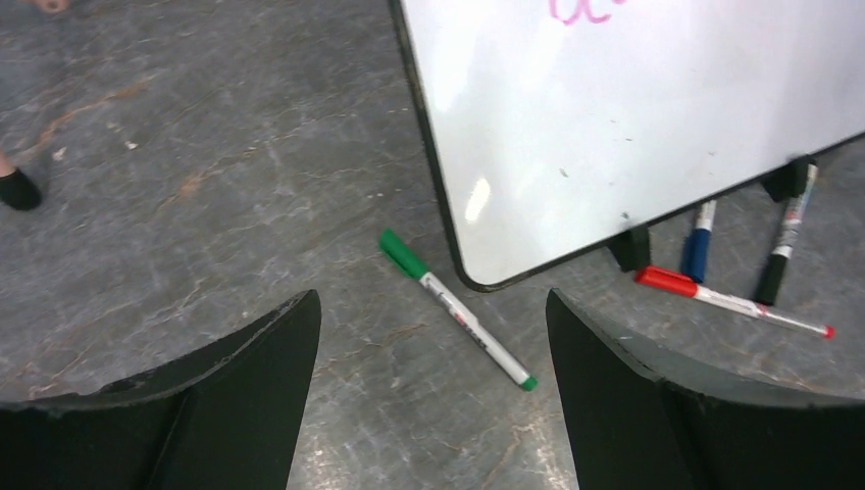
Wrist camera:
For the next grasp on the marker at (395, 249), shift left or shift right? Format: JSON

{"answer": "left"}

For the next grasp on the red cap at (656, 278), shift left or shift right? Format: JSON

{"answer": "right"}

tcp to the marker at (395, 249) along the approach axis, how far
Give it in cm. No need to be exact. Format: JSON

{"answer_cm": 11}

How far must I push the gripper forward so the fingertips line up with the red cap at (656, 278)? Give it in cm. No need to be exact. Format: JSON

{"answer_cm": 10}

